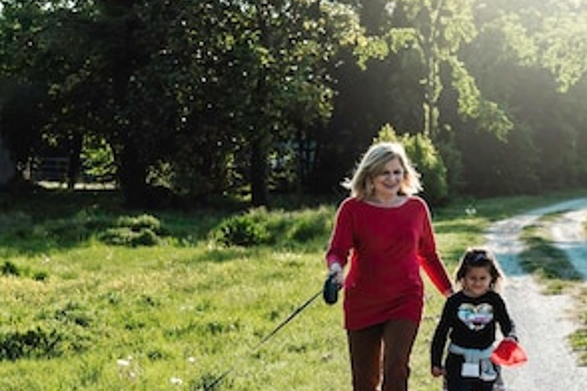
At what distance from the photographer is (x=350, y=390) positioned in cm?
1046

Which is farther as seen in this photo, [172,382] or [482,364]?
[172,382]

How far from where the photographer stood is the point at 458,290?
7.65 meters

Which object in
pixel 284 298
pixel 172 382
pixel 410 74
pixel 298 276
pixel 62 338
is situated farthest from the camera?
pixel 410 74

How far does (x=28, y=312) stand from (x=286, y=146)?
3966cm

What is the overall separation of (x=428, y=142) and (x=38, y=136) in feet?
63.1

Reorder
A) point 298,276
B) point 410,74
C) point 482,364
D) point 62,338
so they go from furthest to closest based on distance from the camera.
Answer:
point 410,74 → point 298,276 → point 62,338 → point 482,364

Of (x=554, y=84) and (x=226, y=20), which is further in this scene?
(x=554, y=84)

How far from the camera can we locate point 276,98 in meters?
41.1

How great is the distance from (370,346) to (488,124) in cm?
5155

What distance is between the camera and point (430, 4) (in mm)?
54362

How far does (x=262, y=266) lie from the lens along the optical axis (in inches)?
862

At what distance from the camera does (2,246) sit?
26651 millimetres

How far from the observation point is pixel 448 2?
54152mm

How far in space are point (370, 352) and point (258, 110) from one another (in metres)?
34.2

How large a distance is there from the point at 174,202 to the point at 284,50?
7.47 meters

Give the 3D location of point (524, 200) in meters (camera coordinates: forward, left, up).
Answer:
(56.14, -11.34, -0.27)

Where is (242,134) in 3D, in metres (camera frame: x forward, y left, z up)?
(41.85, 1.89, 2.25)

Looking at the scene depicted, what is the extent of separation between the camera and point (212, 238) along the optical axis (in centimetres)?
3018

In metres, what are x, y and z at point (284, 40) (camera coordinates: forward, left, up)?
(42.70, 0.35, 5.79)

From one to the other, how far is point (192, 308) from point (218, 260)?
8251 mm

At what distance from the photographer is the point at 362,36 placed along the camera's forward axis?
4687cm

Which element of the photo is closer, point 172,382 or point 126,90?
point 172,382
